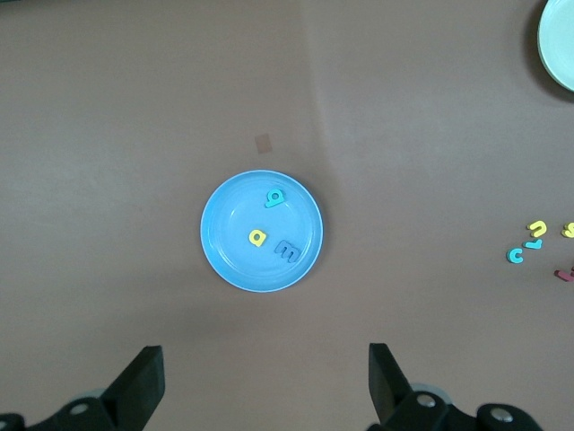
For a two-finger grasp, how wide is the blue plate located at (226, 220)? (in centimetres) The blue plate located at (226, 220): about 19.8 centimetres.
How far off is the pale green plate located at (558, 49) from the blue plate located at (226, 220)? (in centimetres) Estimated: 59.2 centimetres.
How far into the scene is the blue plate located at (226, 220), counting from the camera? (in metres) The blue plate located at (226, 220) sits about 0.573 metres away.
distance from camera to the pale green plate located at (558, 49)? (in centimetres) Roughly 54.3 centimetres from the viewpoint.
